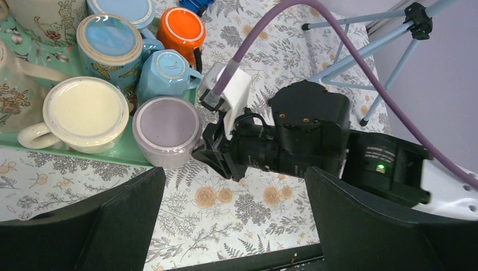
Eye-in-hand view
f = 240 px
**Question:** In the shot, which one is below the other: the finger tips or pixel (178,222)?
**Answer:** pixel (178,222)

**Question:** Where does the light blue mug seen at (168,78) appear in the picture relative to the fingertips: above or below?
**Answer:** above

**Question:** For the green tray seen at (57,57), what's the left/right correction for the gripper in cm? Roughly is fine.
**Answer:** left: 31 cm

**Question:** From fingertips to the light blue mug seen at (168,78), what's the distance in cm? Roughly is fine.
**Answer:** 25 cm

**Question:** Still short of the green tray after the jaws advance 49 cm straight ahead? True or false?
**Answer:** false

